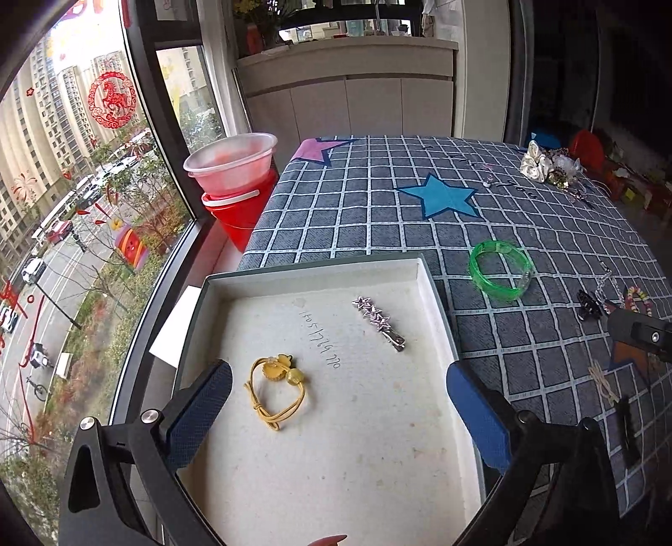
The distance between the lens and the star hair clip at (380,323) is 0.207 m.
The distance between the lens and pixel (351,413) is 0.170 m.
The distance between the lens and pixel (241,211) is 0.931 m.
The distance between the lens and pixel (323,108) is 1.130 m.
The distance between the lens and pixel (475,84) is 0.847 m.
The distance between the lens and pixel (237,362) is 0.205 m.
